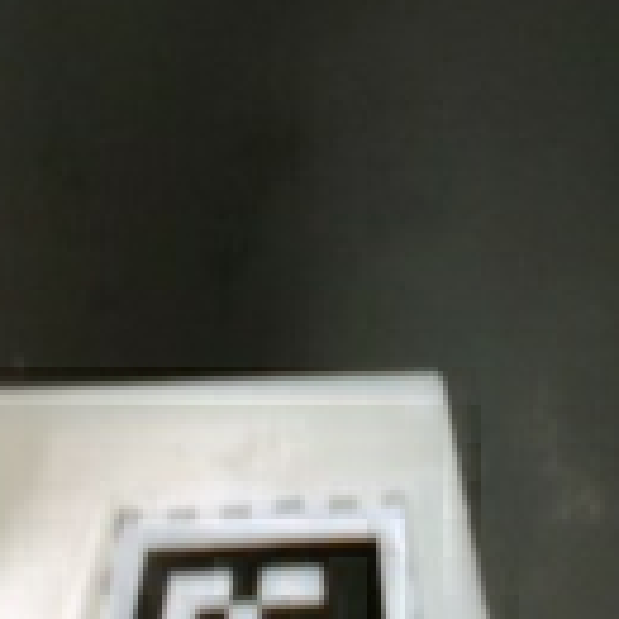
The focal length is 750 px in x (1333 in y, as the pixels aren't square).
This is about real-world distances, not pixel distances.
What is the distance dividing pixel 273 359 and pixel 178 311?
1.8 cm

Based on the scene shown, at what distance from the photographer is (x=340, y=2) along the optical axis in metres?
0.12

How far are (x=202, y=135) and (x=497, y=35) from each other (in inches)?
1.98

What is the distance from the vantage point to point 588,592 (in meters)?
0.15

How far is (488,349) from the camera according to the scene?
0.14 metres

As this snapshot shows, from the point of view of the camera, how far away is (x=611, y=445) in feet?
0.47

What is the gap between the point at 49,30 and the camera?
4.88 inches

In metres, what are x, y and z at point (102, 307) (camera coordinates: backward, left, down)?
(-0.134, 0.036, 0.000)

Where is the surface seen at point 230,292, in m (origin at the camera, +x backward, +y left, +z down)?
(-0.134, 0.014, -0.002)

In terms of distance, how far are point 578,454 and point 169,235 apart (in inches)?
3.15

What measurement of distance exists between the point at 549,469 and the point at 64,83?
96 millimetres

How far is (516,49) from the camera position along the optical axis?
0.412ft

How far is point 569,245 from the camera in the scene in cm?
13.3

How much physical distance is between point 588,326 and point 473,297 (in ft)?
0.07

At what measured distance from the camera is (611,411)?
14.0 centimetres

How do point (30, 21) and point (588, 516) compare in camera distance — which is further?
point (588, 516)

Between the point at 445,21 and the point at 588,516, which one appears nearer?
the point at 445,21

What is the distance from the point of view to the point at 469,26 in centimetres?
12.5

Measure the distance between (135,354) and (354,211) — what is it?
0.137ft

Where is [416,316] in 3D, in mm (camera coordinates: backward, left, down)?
(-135, -19, 1)
